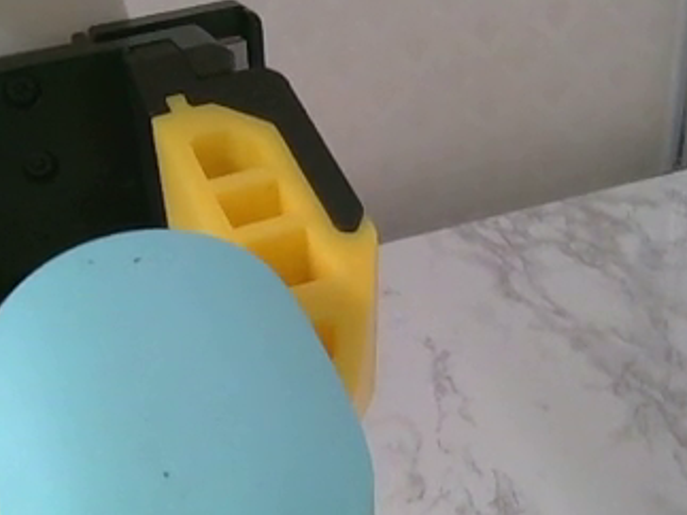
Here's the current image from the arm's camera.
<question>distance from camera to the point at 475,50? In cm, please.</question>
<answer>77</answer>
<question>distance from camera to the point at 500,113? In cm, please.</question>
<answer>81</answer>
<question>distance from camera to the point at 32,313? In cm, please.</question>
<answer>9</answer>
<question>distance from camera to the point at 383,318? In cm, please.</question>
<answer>68</answer>
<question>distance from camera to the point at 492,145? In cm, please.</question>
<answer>83</answer>
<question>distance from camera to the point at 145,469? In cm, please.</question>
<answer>8</answer>
